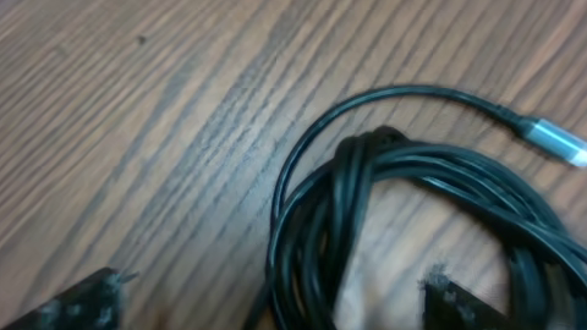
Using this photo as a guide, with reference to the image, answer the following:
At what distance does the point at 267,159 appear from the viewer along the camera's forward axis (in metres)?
0.168

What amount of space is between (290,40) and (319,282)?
107mm

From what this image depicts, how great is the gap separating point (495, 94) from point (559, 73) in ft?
0.107

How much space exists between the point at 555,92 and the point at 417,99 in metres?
0.063

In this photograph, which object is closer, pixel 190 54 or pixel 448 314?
pixel 448 314

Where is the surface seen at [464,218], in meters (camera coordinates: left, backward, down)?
(-0.069, -0.166, 0.022)

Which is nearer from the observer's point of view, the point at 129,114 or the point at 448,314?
the point at 448,314

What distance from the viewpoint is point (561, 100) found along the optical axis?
18.0 centimetres

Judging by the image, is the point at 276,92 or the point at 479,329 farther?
the point at 276,92

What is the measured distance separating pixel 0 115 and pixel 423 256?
0.190m

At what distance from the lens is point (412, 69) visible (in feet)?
0.592

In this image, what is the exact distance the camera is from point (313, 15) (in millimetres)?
185

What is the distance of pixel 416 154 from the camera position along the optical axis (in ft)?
0.508

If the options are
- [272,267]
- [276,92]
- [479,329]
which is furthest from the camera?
[276,92]

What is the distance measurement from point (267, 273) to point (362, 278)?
0.123 ft

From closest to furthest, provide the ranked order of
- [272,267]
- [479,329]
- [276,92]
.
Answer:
[479,329]
[272,267]
[276,92]

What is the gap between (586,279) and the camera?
150 millimetres

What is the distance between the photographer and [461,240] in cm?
16.3

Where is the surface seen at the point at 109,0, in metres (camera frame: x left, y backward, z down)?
(0.088, -0.183, -0.079)

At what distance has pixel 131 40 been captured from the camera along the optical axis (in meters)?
0.179

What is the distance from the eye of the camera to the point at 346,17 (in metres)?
0.186

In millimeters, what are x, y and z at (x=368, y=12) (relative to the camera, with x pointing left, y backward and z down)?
(-35, -187, -72)

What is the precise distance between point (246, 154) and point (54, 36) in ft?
0.353
